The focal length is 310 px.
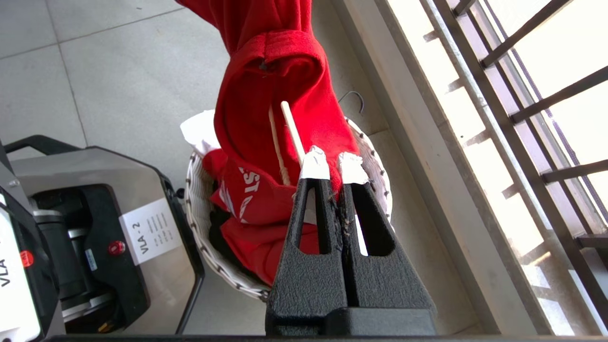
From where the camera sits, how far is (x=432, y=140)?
75.1cm

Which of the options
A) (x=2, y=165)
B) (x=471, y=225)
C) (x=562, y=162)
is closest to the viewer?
(x=2, y=165)

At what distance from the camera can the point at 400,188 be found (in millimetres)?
908

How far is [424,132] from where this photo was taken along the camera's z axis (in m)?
0.770

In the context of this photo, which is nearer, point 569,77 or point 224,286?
point 569,77

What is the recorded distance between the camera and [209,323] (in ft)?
2.596

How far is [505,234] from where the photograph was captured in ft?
2.042

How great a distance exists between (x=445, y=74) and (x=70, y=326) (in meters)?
0.877

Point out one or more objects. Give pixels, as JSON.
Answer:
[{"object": "hanger", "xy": [291, 125]}]

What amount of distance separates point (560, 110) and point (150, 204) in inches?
30.68

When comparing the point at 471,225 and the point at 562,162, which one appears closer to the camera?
the point at 562,162

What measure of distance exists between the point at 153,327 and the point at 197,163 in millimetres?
315

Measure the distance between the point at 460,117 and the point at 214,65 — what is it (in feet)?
2.337

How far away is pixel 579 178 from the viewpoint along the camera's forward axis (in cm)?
53.8

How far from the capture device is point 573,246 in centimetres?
56.2

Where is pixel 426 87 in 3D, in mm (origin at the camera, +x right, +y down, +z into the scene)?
(271, -189, 691)

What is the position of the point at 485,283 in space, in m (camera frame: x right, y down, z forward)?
(0.442, 0.277, 0.751)

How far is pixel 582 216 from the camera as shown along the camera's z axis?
55.2 cm
